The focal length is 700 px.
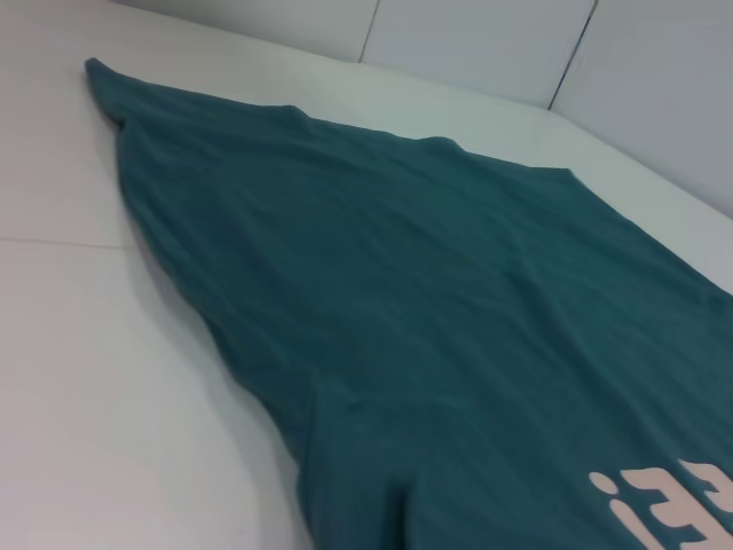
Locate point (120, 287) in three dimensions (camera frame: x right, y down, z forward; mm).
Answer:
(-110, 3, 325)

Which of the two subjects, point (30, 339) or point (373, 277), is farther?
point (373, 277)

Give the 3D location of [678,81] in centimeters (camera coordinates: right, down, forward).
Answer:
(45.7, -28.3, 100.8)

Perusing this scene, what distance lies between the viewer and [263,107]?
2.077 feet

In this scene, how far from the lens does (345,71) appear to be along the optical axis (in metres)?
0.93

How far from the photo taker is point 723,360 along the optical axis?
0.48 metres

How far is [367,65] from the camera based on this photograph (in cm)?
101.2

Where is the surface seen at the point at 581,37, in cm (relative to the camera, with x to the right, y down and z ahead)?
(36.3, -39.6, 114.9)

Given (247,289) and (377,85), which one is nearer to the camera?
(247,289)

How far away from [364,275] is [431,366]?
8.6cm

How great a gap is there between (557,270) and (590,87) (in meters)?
0.72

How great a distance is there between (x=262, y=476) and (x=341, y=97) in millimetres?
607

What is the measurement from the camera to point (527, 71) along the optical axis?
1141 millimetres

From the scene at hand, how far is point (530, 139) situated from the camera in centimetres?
94.2

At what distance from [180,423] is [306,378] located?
5.3 centimetres

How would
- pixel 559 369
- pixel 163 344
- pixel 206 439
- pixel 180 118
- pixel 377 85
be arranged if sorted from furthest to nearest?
pixel 377 85 > pixel 180 118 > pixel 559 369 > pixel 163 344 > pixel 206 439

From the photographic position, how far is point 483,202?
24.21 inches

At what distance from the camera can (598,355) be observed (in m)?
0.42

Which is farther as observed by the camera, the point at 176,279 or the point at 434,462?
the point at 176,279

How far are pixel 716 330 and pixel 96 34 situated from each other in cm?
60.7

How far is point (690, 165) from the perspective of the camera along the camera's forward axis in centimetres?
99.2

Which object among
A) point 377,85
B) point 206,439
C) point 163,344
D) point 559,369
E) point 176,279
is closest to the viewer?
point 206,439

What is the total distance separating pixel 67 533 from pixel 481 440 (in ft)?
0.56
